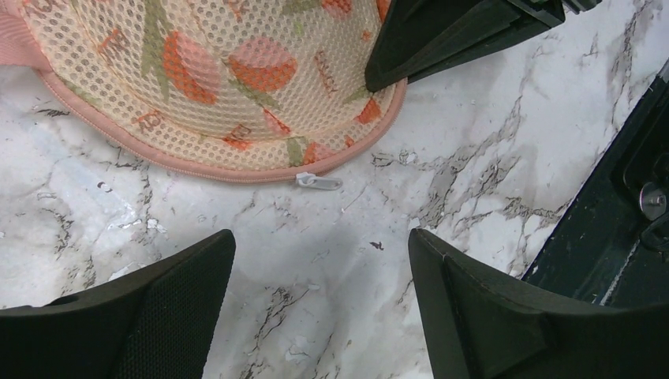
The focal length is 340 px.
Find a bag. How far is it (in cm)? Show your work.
Position in the image: (217, 83)
Edge pixels: (53, 91), (405, 91)
Size in the image = 405 - 53 = 352 px
True size ≈ 15.9 cm
Depth = focal length * true size / size in the image = 340 * 15.9 / 352 = 15.4 cm
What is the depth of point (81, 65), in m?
0.136
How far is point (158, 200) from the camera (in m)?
0.154
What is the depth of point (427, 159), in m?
0.202
